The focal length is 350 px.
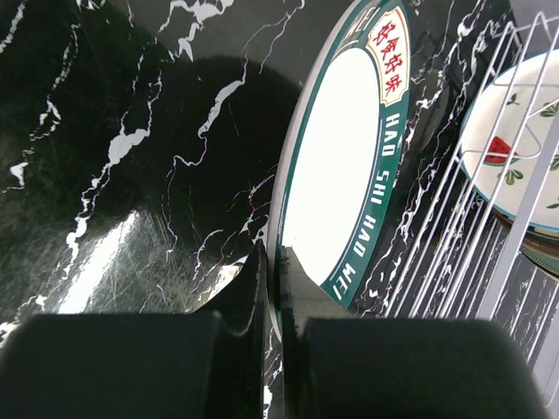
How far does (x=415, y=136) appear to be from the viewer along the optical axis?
361 millimetres

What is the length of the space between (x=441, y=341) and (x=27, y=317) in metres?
0.22

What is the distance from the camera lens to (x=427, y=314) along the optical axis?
1.473 feet

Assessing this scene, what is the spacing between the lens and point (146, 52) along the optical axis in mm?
198

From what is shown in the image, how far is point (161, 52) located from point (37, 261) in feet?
0.45

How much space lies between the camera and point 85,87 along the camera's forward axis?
0.605ft

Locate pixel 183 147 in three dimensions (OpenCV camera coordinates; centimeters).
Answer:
(-6.1, -4.0, 22.2)

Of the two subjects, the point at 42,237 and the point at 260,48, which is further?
the point at 260,48

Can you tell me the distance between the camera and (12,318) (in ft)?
0.61

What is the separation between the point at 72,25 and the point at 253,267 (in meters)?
0.16

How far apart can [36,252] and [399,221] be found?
0.32m

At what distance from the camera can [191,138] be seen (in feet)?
0.73

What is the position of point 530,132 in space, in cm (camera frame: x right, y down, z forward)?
(26.4, -8.1, 36.0)

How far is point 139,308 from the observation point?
22.4 cm

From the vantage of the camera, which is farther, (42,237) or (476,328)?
(42,237)

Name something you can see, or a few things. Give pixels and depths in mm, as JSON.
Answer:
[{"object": "watermelon-patterned plate", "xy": [521, 146], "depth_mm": 361}]

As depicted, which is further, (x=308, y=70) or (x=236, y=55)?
(x=308, y=70)

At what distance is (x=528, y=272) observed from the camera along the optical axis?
647 millimetres
